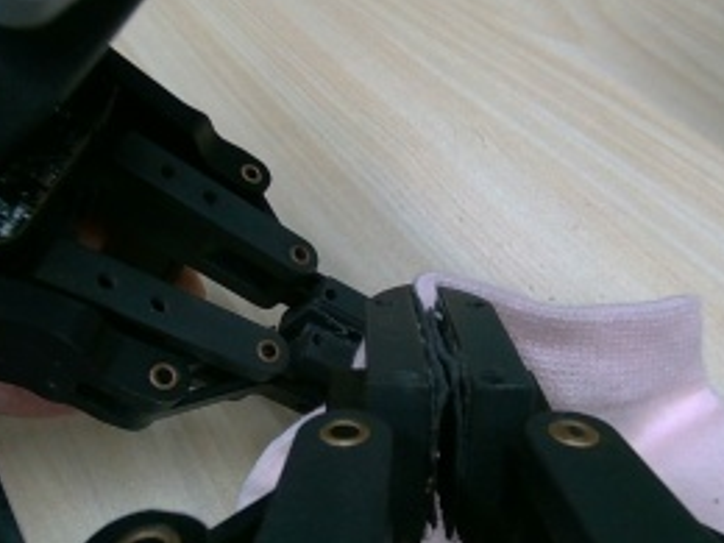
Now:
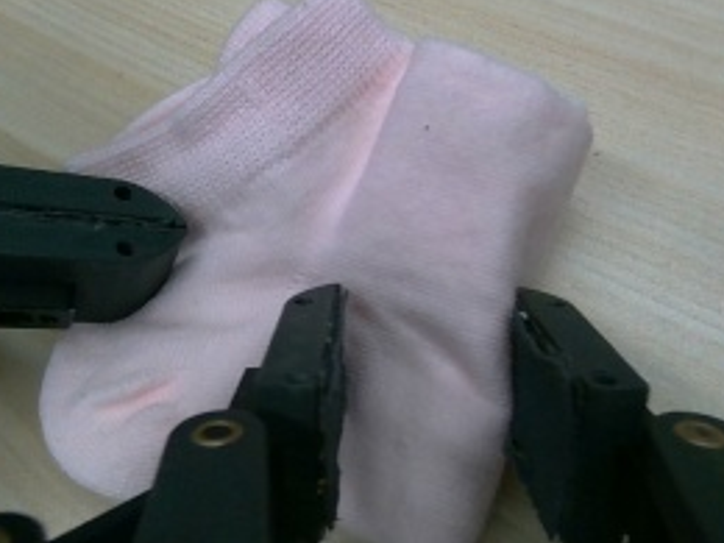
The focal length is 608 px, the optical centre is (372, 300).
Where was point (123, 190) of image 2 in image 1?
moved
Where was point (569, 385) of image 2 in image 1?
on the gripper
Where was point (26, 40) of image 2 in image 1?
[377, 224]
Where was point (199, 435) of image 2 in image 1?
on the gripper
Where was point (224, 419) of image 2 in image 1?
on the gripper
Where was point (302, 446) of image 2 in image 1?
on the gripper
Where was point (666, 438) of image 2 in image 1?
on the gripper
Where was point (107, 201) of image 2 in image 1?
moved
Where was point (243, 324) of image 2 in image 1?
out of view
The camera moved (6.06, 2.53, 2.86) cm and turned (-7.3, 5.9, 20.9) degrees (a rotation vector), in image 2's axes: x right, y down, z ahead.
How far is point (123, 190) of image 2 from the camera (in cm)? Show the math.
In image 1: it moved, so can't triangulate
Estimated depth ≈ 10.8 cm
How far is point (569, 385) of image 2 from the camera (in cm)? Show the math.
In image 1: it moves with the camera, so can't triangulate
Estimated depth ≈ 6.7 cm
